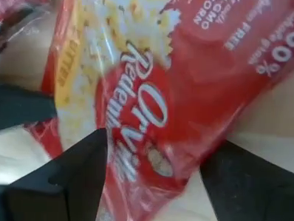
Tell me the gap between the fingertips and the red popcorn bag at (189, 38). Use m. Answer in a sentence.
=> The red popcorn bag at (189, 38) is located 0.051 m from the end effector's fingertips.
